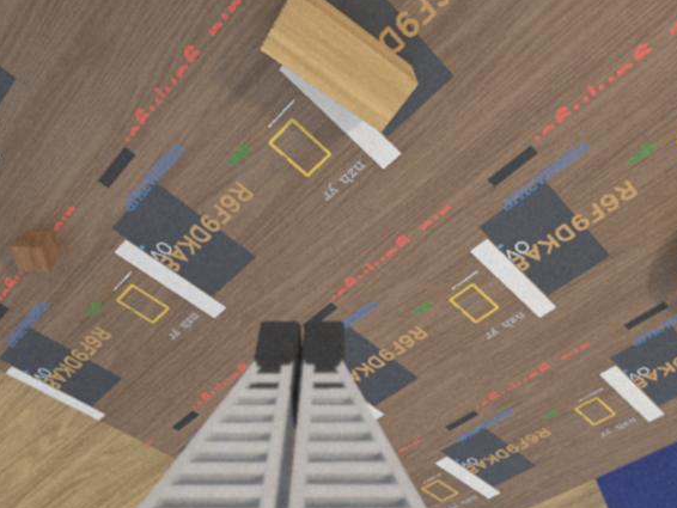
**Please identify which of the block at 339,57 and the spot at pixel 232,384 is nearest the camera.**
The block at 339,57

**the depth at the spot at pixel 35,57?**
Roughly 32.2cm

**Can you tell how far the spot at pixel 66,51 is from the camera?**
Roughly 32.0cm

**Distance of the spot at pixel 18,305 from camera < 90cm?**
Yes

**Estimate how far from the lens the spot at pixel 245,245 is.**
Roughly 39.7cm

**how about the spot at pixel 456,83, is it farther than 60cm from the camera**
No

